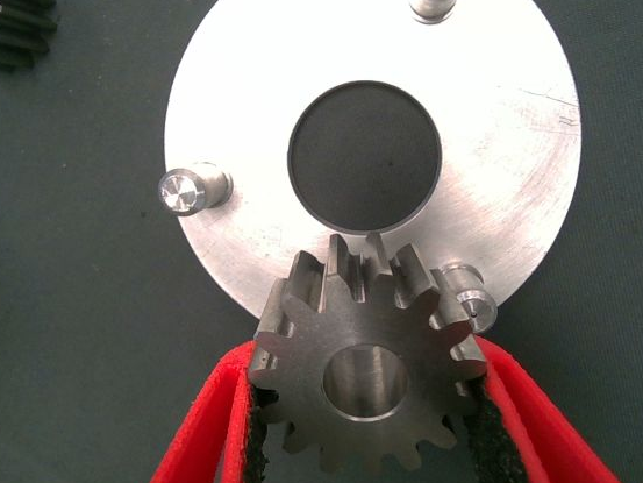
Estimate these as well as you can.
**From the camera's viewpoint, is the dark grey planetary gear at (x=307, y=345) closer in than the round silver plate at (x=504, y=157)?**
Yep.

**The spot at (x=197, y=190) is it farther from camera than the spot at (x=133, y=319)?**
Nope.

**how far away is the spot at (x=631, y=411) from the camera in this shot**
165 mm.

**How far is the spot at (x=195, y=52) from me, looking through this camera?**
144 mm.

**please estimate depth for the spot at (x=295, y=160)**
155 mm.

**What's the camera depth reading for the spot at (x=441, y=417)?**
80 mm.

